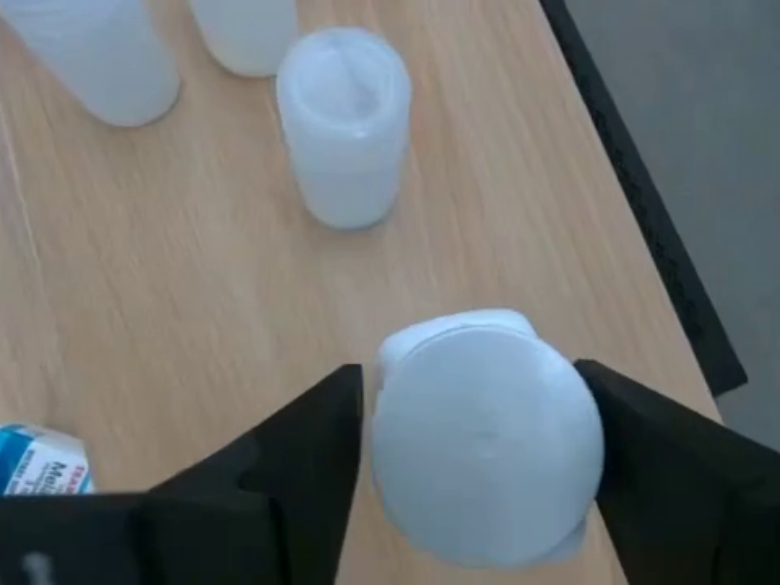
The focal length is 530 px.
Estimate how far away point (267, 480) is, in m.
0.062
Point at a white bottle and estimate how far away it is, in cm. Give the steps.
Pixel: (342, 82)
Endpoints: (283, 128), (407, 128)
Span in the image = 407 − 283 = 124 px
Actual span ≈ 3.0 cm
Distance from the camera = focal length × actual span / span in the image = 530 × 3.0 / 124 = 12.8 cm
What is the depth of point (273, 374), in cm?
16.4
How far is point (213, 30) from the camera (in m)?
0.166
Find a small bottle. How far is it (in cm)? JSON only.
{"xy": [249, 26], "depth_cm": 16.3}
